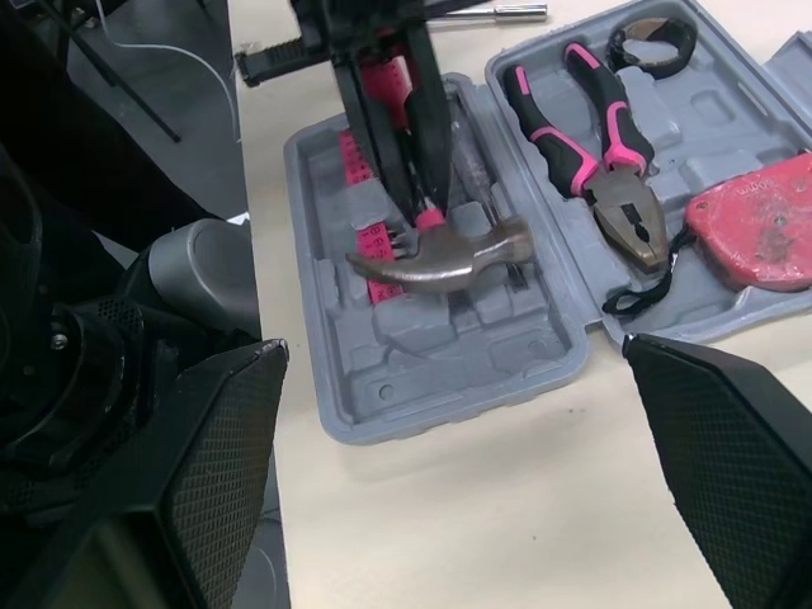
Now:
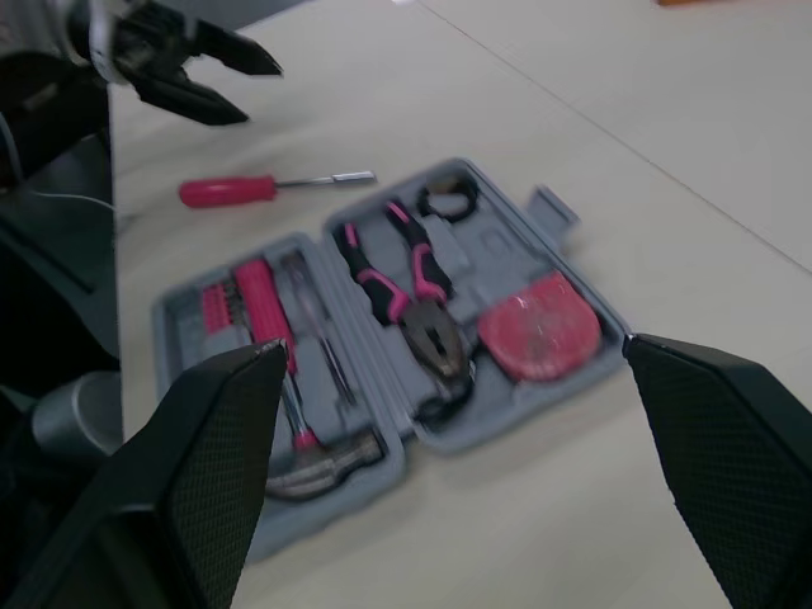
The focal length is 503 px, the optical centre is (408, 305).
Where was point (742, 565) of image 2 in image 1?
on the gripper
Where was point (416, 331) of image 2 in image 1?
[609, 207]
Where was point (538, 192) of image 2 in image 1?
[798, 41]
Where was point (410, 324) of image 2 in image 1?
[600, 197]
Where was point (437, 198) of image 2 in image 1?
[638, 45]
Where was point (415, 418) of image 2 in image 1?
[604, 308]
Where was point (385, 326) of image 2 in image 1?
[566, 197]
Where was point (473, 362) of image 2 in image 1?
[675, 252]
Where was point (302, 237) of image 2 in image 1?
[462, 80]
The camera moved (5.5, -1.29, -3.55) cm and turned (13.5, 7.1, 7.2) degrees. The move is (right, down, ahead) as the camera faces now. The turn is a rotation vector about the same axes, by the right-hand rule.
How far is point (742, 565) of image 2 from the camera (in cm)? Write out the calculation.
Same point in image 1: it moves with the camera, so can't triangulate
Depth ≈ 6.8 cm
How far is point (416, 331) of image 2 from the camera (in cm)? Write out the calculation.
Same point in image 1: (609, 207)
Lens distortion: small
Corrected for the turn = (609, 207) rotated by (-13.5, -7.1, -7.2) degrees = (531, 309)
Shift in x = 531 − 416 = 115 px
Pixels from centre = 531 − 408 = 123 px
Depth = (focal length × move right − pixels from centre × move ahead) ÷ shift = (503 × 5.5 − 123 × (-3.55)) ÷ 115 = (2766.5 − (-436.65)) ÷ 115 = 3203.15 ÷ 115 = 27.9 cm
